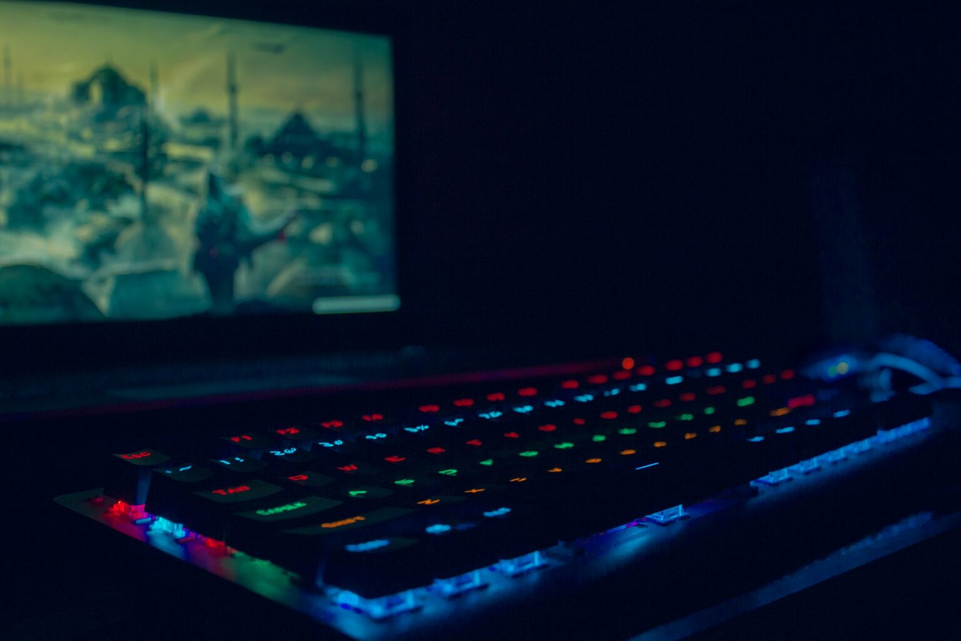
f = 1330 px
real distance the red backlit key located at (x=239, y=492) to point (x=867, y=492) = 19.1 centimeters.
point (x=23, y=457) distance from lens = 43.7 centimeters.
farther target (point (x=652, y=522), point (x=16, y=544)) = Point (x=16, y=544).
